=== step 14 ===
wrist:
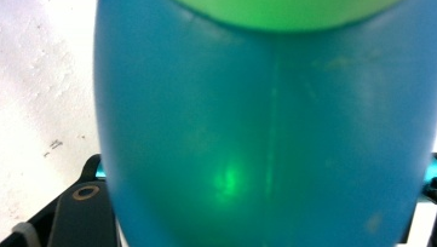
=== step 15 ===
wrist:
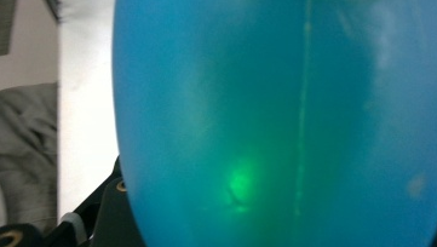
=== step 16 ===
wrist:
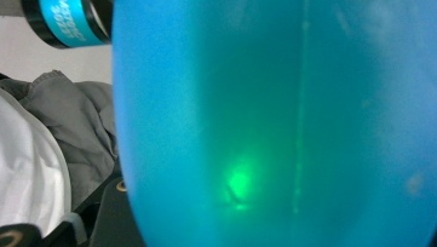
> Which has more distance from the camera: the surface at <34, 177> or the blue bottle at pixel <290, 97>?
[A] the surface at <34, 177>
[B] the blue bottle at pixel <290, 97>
[A]
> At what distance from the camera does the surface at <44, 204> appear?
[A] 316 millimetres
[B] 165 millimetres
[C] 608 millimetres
[A]
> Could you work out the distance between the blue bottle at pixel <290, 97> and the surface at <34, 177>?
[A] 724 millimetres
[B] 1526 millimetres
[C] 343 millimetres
[C]
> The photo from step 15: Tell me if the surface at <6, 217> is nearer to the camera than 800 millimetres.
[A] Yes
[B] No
[A]
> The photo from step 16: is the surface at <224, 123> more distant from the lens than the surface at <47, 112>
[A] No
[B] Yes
[A]
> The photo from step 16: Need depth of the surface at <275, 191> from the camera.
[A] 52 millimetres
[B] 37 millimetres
[A]
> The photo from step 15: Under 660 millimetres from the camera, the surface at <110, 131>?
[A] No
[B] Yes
[B]
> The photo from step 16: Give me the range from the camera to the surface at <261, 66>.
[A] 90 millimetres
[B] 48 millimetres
[B]
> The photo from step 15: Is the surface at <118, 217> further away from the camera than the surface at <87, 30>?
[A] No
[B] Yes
[A]
